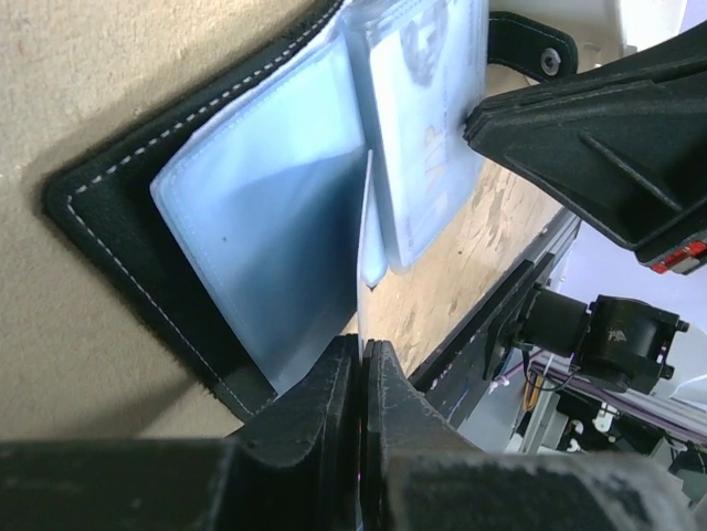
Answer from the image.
**Question:** Straight-line distance, the card holder at column 246, row 221 to the spot at column 528, row 304?
**Answer:** 429 mm

**Question:** Straight-line distance, the spot at column 558, row 346 to the spot at column 637, row 335?
**Answer:** 77 mm

**Question:** Straight-line distance, the spot at column 8, row 151 to the spot at column 651, row 324?
**Answer:** 493 mm

**Question:** Straight-line distance, the spot at column 326, row 242 to the spot at column 228, row 349?
**Answer:** 40 mm

**Question:** Of the spot at column 558, row 346 and the card holder at column 246, row 221, which is a longer way from the camera?
**Answer:** The spot at column 558, row 346

**Question:** Depth to the spot at column 8, row 151, please.
**Answer:** 79 mm

**Question:** Which lies at the greater depth: the spot at column 228, row 349 or the spot at column 637, row 335?
**Answer:** The spot at column 637, row 335

**Question:** Checking: how far is the spot at column 326, row 242 from my camera right now?
**Answer:** 141 mm

